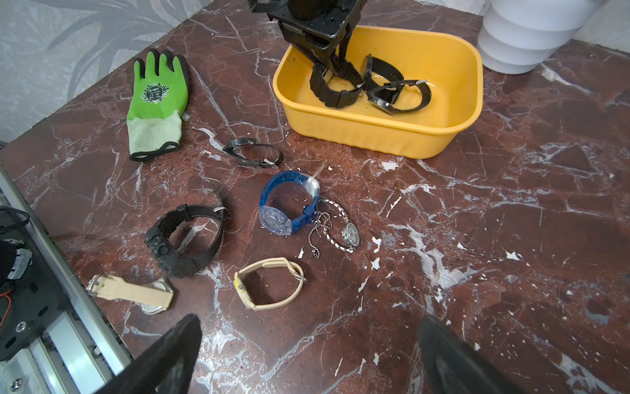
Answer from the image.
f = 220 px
Q: To carry something from the blue watch located at (276, 222) over to the green glove, which direction in the camera image does the arm travel, right or left?
A: left
Q: If the photo were cut vertically halfway between the green glove and the blue watch located at (276, 222), would the green glove be on the right or left piece?
A: left
Q: In a nearest-first ordering of the green glove and the chunky black watch located at (180, 267) by distance from the camera, would placing the chunky black watch located at (180, 267) first be correct or wrong?
A: correct
